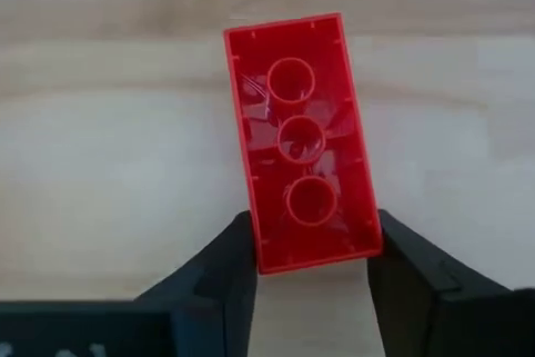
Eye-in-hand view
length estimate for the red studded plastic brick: 6.1 cm.
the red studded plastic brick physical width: 3.0 cm.
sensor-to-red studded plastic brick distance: 8.9 cm.
